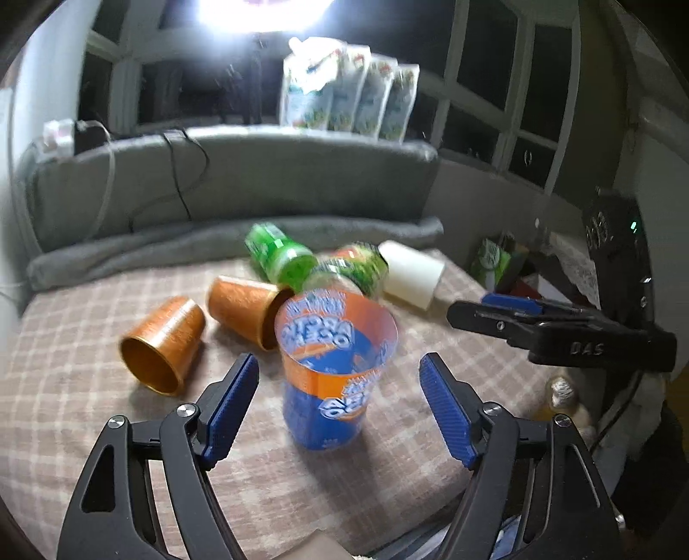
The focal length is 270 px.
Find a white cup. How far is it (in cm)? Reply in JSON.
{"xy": [414, 273], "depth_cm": 34.3}
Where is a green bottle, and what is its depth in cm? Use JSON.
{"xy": [285, 261], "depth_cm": 31.6}
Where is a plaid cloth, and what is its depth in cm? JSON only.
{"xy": [280, 481], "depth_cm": 16.4}
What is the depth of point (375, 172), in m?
0.468
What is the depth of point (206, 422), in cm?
6.9
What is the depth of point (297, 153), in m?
0.391
